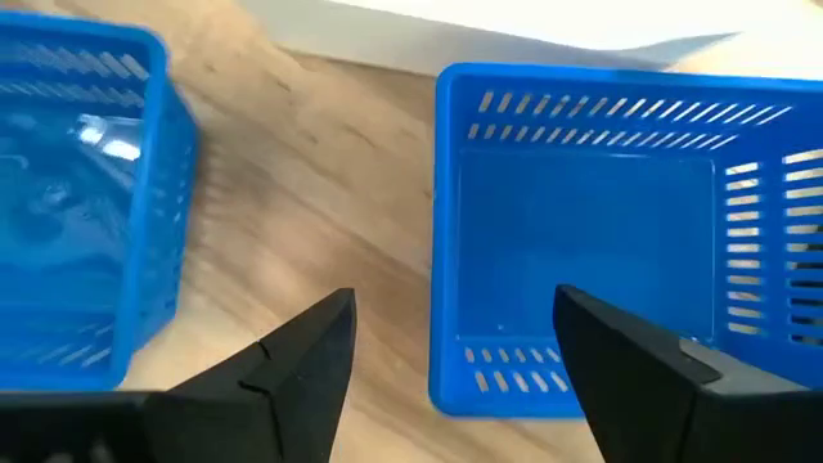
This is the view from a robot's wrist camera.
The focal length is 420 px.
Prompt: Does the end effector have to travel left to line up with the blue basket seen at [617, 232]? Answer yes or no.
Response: No.

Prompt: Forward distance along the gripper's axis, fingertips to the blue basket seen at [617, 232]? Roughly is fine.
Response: Close to 0.09 metres.

